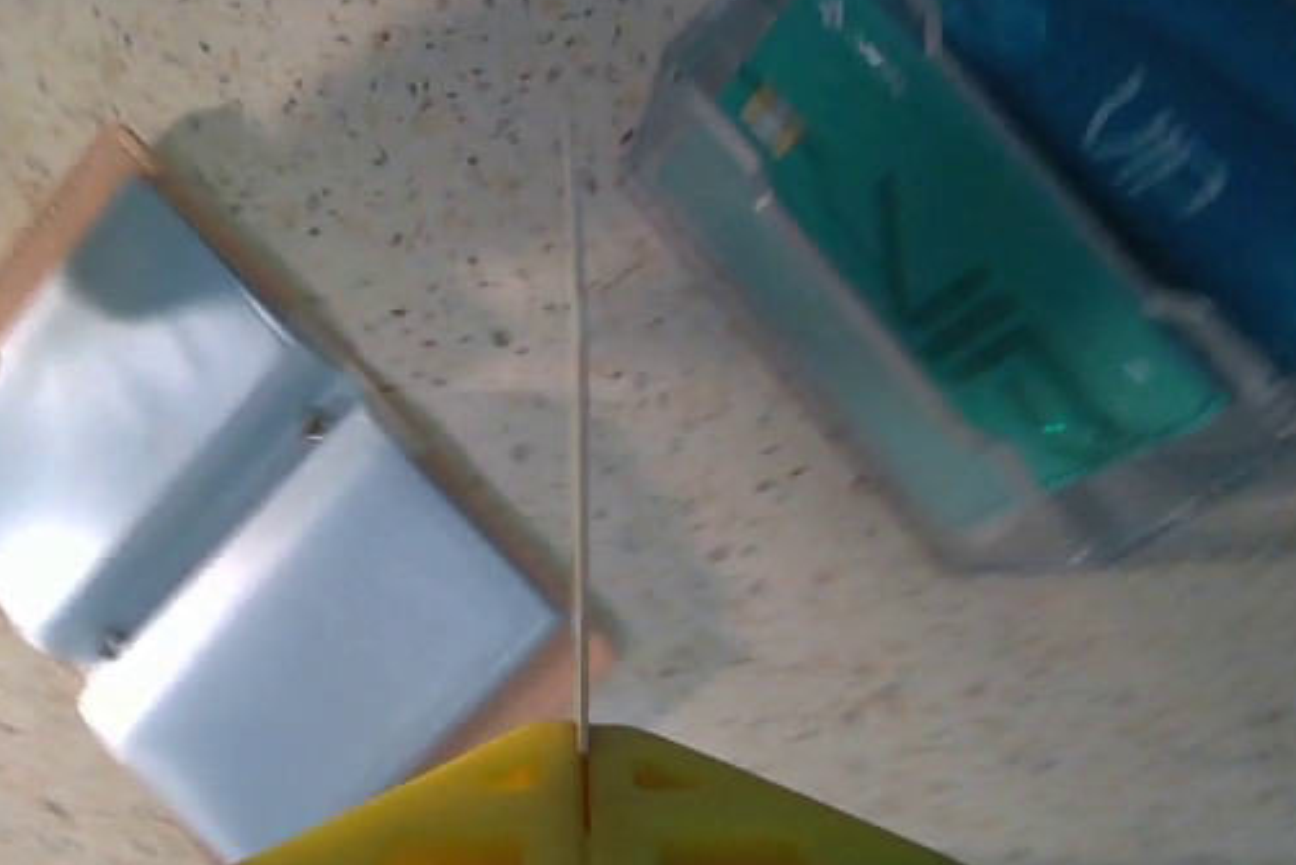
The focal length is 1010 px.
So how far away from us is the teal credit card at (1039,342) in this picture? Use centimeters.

Depth: 15.6 cm.

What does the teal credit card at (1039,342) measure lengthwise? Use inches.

I'd guess 3.4 in.

